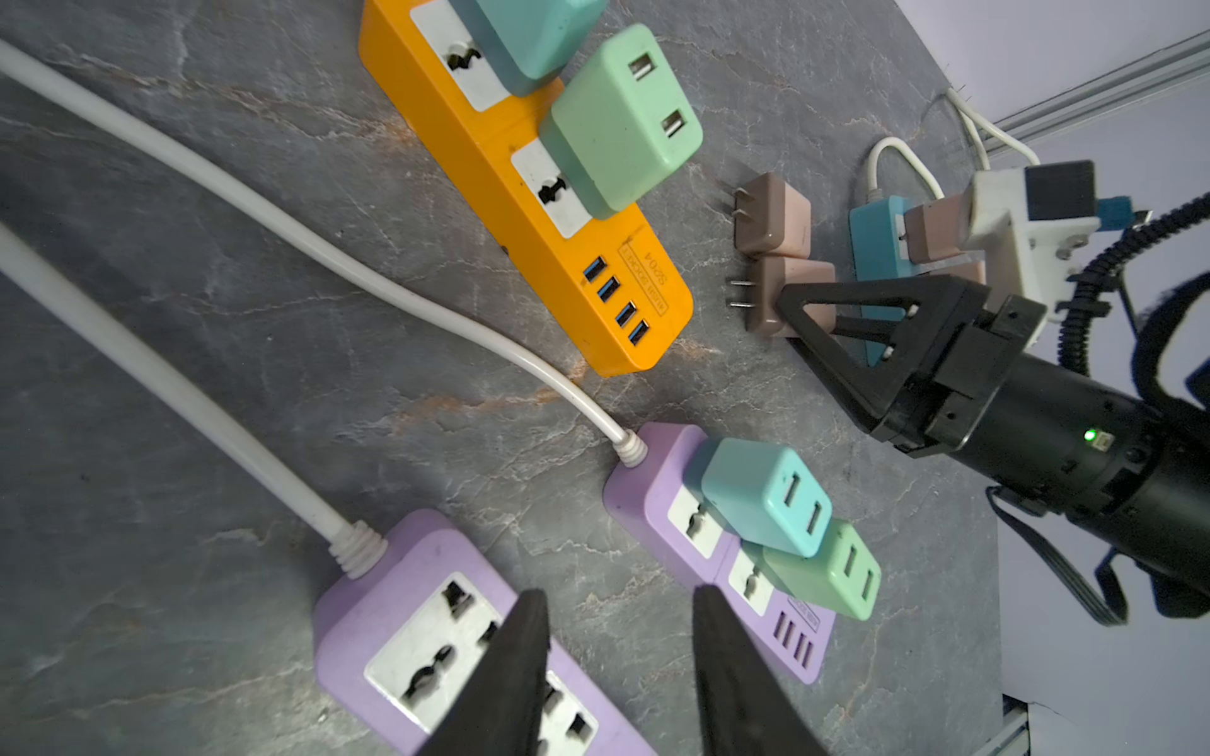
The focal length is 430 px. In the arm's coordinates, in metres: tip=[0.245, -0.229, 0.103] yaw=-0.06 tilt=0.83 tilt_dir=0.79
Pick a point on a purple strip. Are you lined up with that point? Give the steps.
Purple strip: pixel (392, 629)
Where the gripper would land if lowered straight down: (473, 535)
Offset right in the image ≈ -0.032 m
Offset up in the image ≈ -0.015 m
Image right, in the arm's axes = (cos(yaw), sin(yaw)) = (cos(-0.06), sin(-0.06)) = (0.998, -0.060)
Image up, in the arm's axes = (-sin(yaw), cos(yaw)) = (0.060, 0.998)
Move = offset right * image right + offset up * image up = -0.032 * (0.998, -0.060) + (-0.015) * (0.060, 0.998) = (-0.033, -0.013) m
Target = tip + move = (0.245, -0.229) + (-0.033, -0.013) = (0.212, -0.242) m
Distance to move = sqrt((-0.033)^2 + (-0.013)^2) = 0.035 m
Lined up (within 0.02 m)? 0.035 >= 0.02, so no
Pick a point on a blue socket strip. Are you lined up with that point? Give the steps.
Blue socket strip: pixel (876, 240)
Where the gripper would land if lowered straight down: (473, 535)
Offset right in the image ≈ 0.307 m
Offset up in the image ≈ 0.176 m
Image right, in the arm's axes = (cos(yaw), sin(yaw)) = (cos(-0.06), sin(-0.06)) = (0.998, -0.060)
Image up, in the arm's axes = (-sin(yaw), cos(yaw)) = (0.060, 0.998)
Move = offset right * image right + offset up * image up = 0.307 * (0.998, -0.060) + 0.176 * (0.060, 0.998) = (0.317, 0.157) m
Target = tip + move = (0.245, -0.229) + (0.317, 0.157) = (0.562, -0.072) m
Distance to move = sqrt(0.317^2 + 0.157^2) = 0.354 m
Lined up (within 0.02 m)? 0.354 >= 0.02, so no
